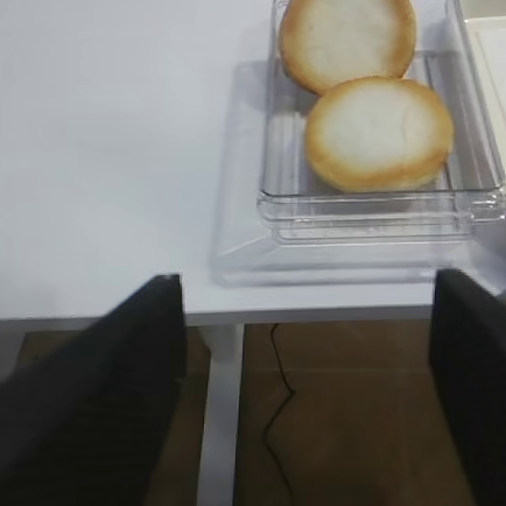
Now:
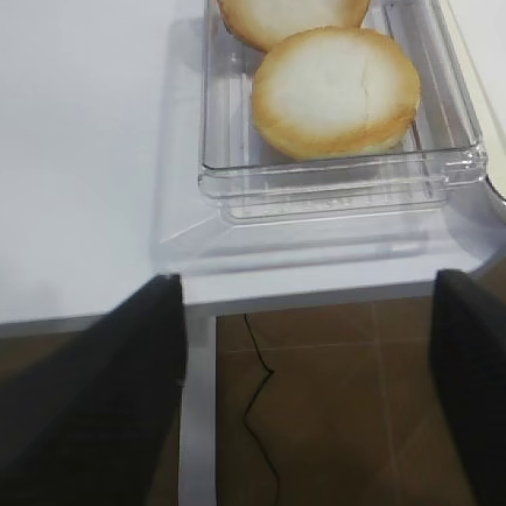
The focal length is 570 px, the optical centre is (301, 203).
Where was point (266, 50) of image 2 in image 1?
[319, 94]
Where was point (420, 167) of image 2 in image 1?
[450, 204]
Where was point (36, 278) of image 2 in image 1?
[112, 278]
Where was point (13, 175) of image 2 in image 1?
[95, 189]
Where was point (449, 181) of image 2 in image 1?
[475, 217]
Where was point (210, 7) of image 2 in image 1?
[273, 54]
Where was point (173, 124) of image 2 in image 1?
[233, 152]
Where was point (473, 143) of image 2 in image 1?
[498, 186]
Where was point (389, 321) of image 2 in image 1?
[413, 351]
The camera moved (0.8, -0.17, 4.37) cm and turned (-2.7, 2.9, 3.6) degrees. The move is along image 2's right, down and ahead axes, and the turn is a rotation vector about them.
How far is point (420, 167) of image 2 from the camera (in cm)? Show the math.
Same point in image 1: (450, 204)
Lens distortion: small
Corrected for the turn = (450, 204) rotated by (2.7, -2.9, -3.6) degrees = (419, 169)
Disparity in y = 169 - 167 = 2 px, too small to triangulate
Depth: about 26.5 cm
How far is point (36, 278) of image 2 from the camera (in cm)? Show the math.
Same point in image 1: (112, 278)
Lens distortion: small
Corrected for the turn = (112, 278) rotated by (2.7, -2.9, -3.6) degrees = (85, 265)
Disparity in x = 85 - 36 = 49 px
Pixels from centre = 85 - 301 = -216 px
Depth = (focal length * move right - pixels from centre * move ahead) / disparity = (570 * 0.8 - (-216) * 4.37) / 49 = (456 - (-943.92)) / 49 = 1399.92 / 49 = 28.6 cm
